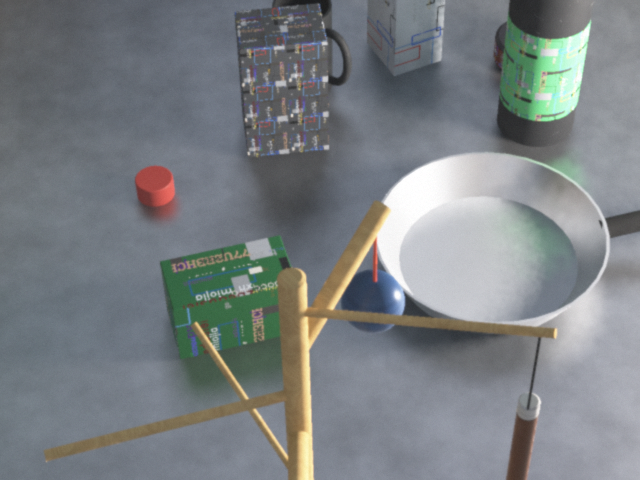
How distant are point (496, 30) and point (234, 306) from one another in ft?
1.906

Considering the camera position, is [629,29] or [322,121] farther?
[629,29]

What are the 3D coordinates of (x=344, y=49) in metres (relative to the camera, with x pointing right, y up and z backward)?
(0.028, 0.215, -1.513)

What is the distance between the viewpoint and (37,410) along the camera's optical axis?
128.6 cm

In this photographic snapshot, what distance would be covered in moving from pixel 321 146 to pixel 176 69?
228 millimetres

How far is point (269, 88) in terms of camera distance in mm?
1448

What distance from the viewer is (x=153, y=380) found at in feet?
4.292

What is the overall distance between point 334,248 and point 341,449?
0.253m

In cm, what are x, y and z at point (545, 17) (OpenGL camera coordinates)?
(23.3, 23.0, -139.0)

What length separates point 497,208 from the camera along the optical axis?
145.3cm

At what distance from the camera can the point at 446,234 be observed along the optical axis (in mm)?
1428

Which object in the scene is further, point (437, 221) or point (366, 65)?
point (366, 65)

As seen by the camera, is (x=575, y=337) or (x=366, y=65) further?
(x=366, y=65)

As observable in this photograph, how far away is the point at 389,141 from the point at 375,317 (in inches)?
30.78

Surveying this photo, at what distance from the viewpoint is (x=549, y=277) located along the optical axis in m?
1.385

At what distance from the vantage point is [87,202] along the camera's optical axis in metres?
1.475

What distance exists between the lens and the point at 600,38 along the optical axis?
1.653m
